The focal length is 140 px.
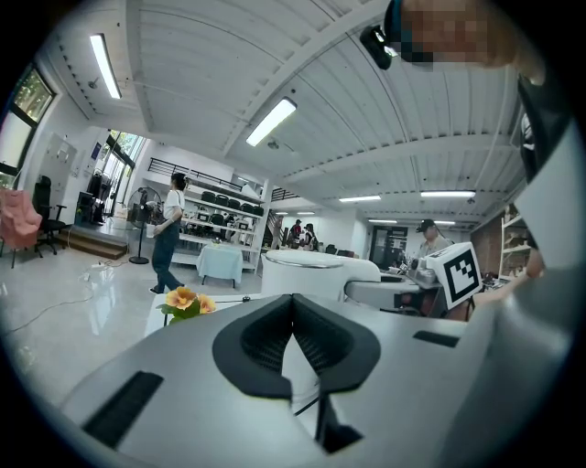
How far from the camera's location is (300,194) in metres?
4.476

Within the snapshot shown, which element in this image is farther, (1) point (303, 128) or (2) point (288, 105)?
(1) point (303, 128)

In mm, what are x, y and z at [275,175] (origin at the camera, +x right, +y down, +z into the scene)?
(-486, -1601, 3886)

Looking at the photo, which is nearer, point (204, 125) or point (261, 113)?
point (261, 113)

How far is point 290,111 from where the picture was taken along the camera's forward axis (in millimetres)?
1314

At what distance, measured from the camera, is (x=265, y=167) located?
362.1 centimetres

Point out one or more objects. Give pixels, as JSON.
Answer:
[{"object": "kettle", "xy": [310, 273]}]

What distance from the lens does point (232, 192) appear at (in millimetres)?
2901

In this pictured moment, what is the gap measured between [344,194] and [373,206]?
1146 mm

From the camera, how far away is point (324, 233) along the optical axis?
17.285 ft

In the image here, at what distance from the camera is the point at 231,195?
3.133 metres

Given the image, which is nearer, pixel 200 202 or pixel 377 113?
pixel 377 113

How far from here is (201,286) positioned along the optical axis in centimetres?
190.3

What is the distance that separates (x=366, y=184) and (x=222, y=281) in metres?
4.073

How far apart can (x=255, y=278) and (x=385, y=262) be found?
4.777m

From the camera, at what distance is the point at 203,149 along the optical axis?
2649 mm

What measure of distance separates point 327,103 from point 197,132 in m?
2.627

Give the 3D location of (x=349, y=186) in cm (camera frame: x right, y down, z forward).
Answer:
(166.8, -125.7, 372.9)
